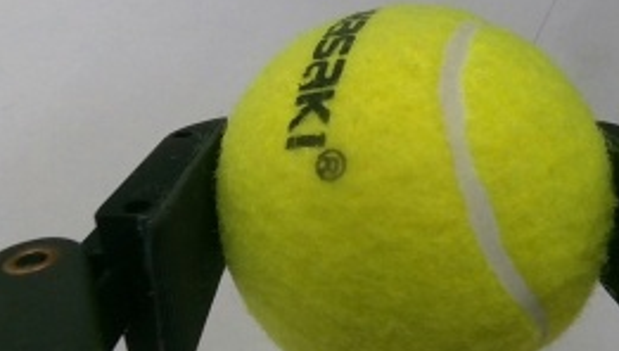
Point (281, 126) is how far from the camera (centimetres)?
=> 8.0 centimetres.
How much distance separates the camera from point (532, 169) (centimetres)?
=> 7.2 centimetres.
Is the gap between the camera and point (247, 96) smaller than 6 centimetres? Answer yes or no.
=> No.
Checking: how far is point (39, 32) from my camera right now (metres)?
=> 0.243 metres.
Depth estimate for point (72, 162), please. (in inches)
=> 8.0 inches.
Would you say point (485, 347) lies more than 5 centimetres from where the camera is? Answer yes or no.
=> Yes.
